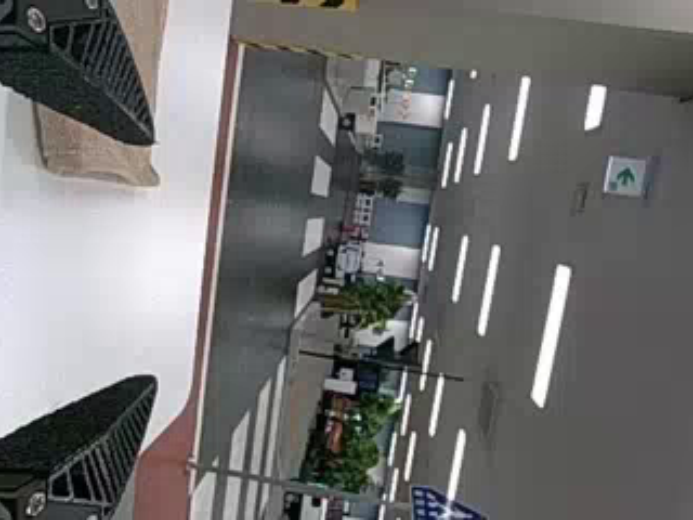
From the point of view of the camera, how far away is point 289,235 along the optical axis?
18.687 feet

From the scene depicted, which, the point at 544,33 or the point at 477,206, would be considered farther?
the point at 477,206

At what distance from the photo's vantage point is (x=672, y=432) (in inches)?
95.75

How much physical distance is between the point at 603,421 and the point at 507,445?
79.73 inches

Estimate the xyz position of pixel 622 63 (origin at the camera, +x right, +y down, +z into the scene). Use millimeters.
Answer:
(1386, -986, 2357)

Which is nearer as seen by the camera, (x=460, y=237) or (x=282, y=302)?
(x=282, y=302)

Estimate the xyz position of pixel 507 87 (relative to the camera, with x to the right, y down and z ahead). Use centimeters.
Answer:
(250.8, -268.4, 731.5)

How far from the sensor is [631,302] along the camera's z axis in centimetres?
299.3

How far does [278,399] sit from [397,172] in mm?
9196

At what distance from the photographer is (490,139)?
26.526ft

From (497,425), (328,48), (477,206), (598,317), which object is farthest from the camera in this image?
(477,206)

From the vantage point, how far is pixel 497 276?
6.402 m

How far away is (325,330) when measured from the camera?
9.932 meters

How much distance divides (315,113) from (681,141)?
4323 mm

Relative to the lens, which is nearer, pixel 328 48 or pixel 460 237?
pixel 328 48

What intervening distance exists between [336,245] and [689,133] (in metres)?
8.714

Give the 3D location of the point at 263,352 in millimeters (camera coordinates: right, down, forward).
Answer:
(-916, 1007, 5147)

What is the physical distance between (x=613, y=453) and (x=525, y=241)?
112.92 inches

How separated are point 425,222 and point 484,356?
312.92 inches

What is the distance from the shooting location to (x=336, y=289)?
973.7 cm

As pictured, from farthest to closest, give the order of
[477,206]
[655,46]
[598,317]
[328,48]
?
1. [477,206]
2. [598,317]
3. [328,48]
4. [655,46]

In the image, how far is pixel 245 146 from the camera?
3562mm

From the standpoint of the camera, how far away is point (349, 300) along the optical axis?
9088 mm
